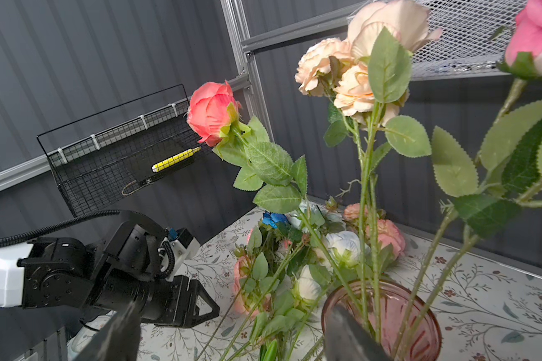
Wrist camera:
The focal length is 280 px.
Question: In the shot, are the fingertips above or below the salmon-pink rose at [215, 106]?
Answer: Below.

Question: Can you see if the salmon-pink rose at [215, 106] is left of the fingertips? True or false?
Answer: True.

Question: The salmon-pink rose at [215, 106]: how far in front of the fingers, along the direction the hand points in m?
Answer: 0.26 meters.

